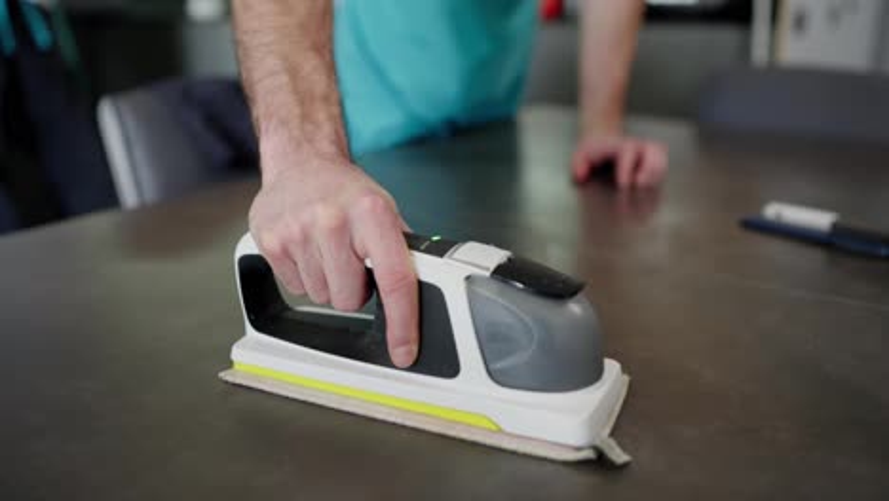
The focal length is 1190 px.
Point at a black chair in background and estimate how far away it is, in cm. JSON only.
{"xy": [175, 139], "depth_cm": 183.8}
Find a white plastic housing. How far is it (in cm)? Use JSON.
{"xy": [460, 389], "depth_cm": 83.4}
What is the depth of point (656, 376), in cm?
88.8
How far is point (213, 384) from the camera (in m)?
0.89
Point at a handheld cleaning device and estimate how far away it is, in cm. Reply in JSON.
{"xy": [464, 355], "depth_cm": 83.1}
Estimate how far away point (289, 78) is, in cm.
104.0
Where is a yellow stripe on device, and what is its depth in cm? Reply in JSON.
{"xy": [373, 397], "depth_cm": 85.6}
